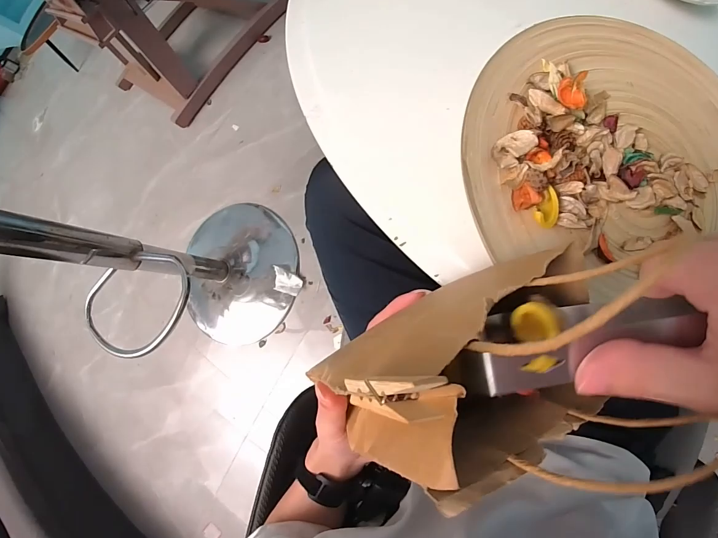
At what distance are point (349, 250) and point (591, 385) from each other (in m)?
0.277

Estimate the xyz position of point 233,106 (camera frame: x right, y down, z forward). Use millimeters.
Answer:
(-396, -506, 1050)

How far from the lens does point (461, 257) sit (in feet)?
0.917

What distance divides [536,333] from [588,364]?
36mm

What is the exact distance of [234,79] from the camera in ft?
3.452

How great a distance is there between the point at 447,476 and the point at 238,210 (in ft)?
3.288

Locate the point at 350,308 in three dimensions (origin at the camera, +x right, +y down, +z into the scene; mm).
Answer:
(-9, 42, 401)

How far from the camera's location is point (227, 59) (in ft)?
3.418

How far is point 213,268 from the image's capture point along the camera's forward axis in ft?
3.040

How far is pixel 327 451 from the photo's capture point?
10.80 inches

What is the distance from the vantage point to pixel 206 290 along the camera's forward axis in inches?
37.59

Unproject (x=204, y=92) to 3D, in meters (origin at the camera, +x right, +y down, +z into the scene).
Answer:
(-0.498, -0.563, 1.030)

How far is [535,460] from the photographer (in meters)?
0.130

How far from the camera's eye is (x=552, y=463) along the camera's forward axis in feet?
0.956

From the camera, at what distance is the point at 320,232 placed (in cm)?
38.7

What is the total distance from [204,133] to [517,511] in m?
1.200
